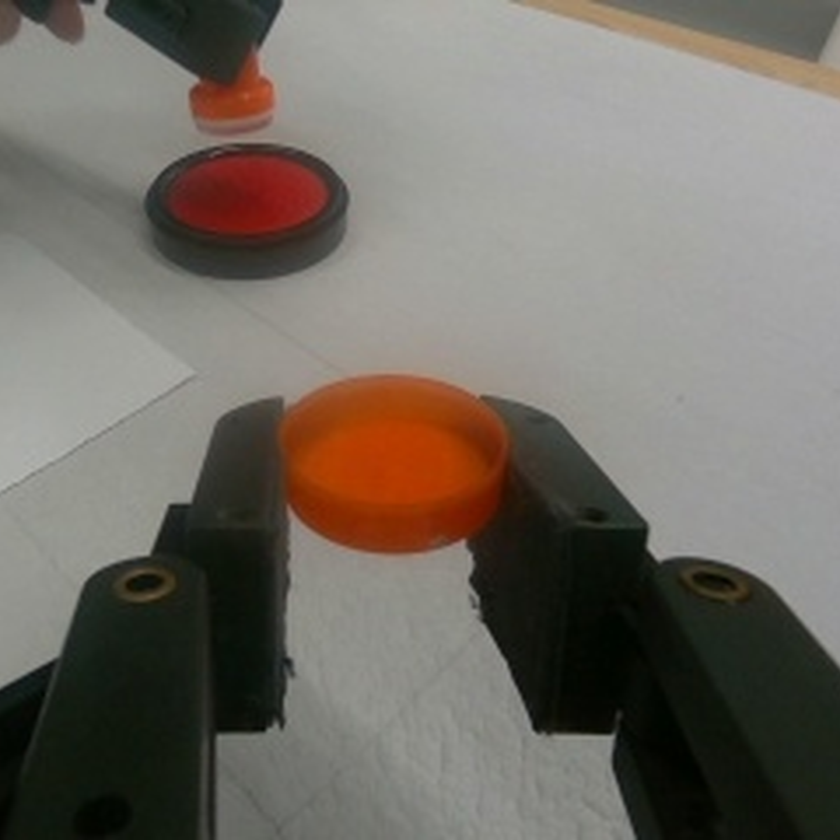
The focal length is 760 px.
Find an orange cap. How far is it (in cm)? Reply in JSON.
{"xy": [229, 106], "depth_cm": 22.3}
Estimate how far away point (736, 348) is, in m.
0.22
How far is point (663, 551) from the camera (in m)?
0.17
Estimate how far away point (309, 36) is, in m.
0.40
